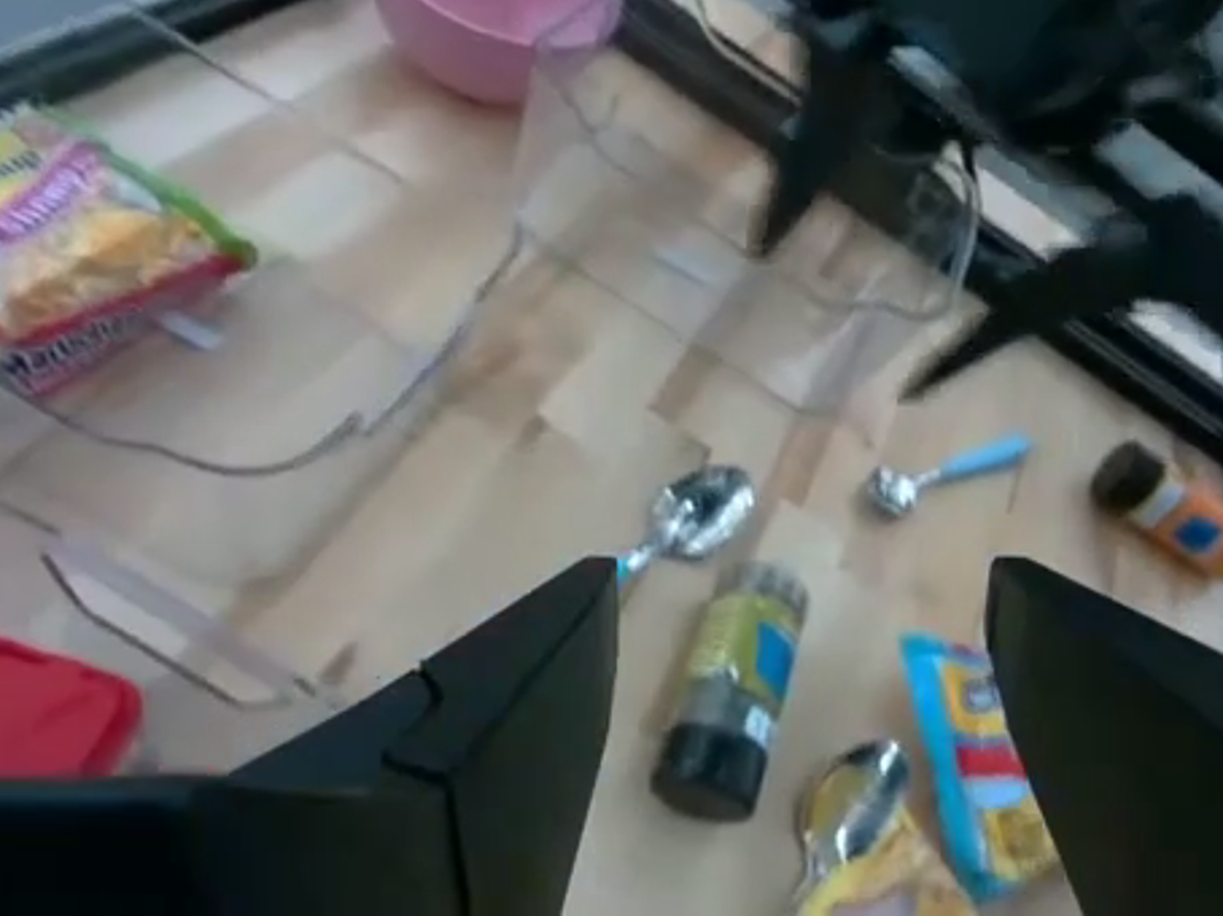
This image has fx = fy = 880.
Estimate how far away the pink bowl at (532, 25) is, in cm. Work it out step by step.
Actual size ≈ 13.1 cm
Edge pixels: (386, 25), (612, 25)
Size in the image = 612 - 386 = 226 px
Distance = focal length × actual size / size in the image = 880 × 13.1 / 226 = 51.0 cm
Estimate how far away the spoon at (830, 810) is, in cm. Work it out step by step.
Actual size ≈ 3.5 cm
Edge pixels: (806, 792), (873, 842)
Size in the image = √((873 - 806)² + (842 - 792)²) = 84 px
Distance = focal length × actual size / size in the image = 880 × 3.5 / 84 = 36.7 cm
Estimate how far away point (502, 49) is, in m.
0.49
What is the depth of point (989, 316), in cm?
27.1
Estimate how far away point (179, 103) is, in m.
0.45
